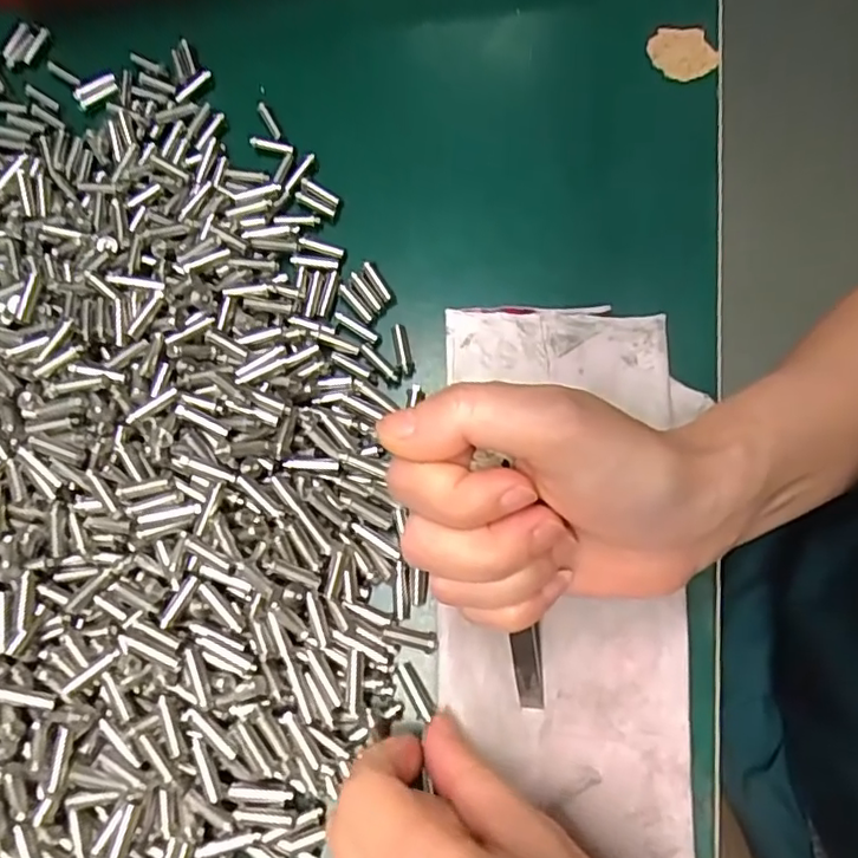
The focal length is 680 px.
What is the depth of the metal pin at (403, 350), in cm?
27.8
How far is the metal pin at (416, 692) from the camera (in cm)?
24.4
